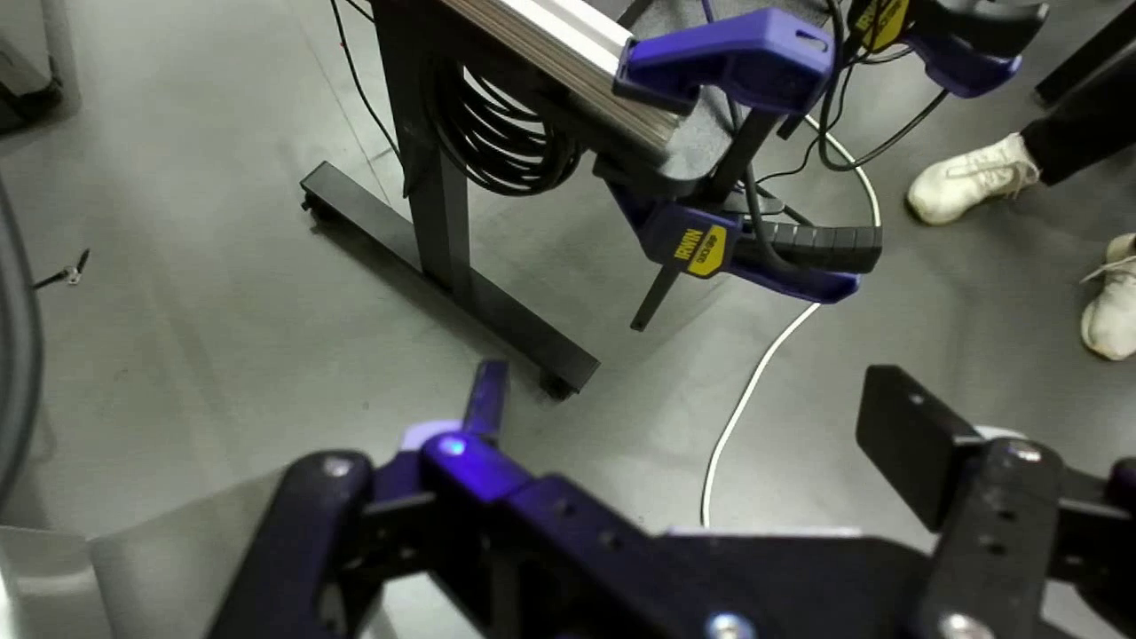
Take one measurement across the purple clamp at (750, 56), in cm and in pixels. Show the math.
True size ~ 7.3 cm
Endpoints: (648, 39), (833, 71)
Size in the image = sqrt((833 - 648)**2 + (71 - 39)**2) = 188 px
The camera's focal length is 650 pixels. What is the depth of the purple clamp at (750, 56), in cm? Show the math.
Depth = focal length * true size / size in the image = 650 * 7.3 / 188 = 25.2 cm
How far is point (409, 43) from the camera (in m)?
0.540
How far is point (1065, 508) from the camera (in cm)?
10.6
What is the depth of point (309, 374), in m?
1.044
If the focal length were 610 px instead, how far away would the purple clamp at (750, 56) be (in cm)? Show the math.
Depth = focal length * true size / size in the image = 610 * 7.3 / 188 = 23.7 cm
